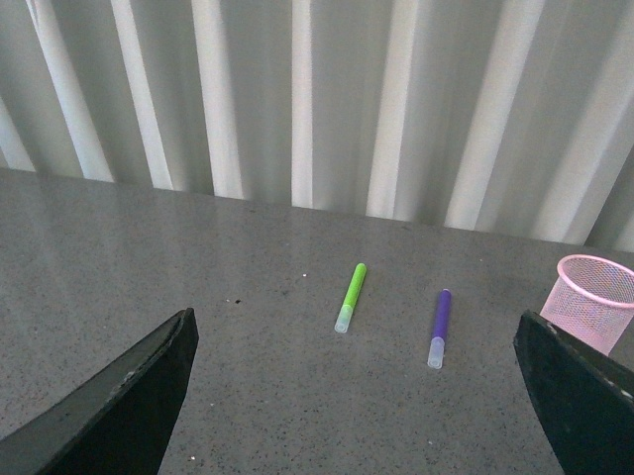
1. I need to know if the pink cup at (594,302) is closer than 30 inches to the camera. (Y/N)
Y
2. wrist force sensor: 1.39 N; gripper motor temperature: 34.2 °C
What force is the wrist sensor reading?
1.39 N
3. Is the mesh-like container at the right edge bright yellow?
No, the container at the right edge is pink.
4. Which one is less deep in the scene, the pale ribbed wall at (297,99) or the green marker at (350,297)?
the green marker
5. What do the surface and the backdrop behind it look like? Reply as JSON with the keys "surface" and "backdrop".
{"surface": "dark grey, speckled", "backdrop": "pale grey with vertical ribs or folds"}
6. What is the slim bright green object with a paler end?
a green marker or pen
